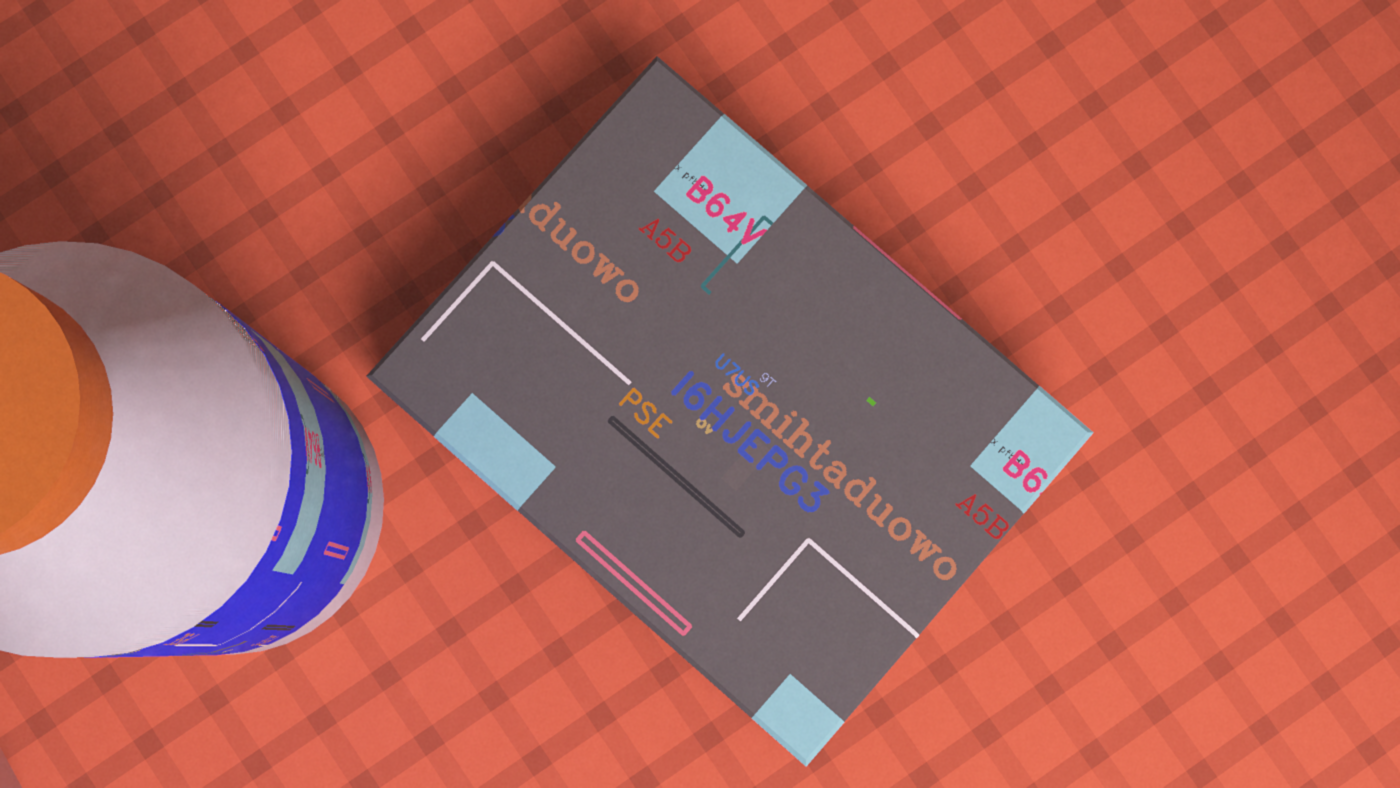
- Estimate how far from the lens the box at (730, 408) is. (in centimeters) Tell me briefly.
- The camera is 34.1 centimetres from the box at (730, 408).
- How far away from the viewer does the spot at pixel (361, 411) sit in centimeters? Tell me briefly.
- I'd estimate 36.8 centimetres.
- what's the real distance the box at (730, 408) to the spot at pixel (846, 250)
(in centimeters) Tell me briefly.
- 3.2 centimetres or so.
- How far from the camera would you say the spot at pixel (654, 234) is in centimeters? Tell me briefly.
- About 34.4 centimetres from the camera.
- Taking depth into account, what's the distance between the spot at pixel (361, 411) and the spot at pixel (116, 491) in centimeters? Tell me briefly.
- 13.3 centimetres or so.
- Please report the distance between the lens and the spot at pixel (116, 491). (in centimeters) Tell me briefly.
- Maybe 23.5 centimetres.
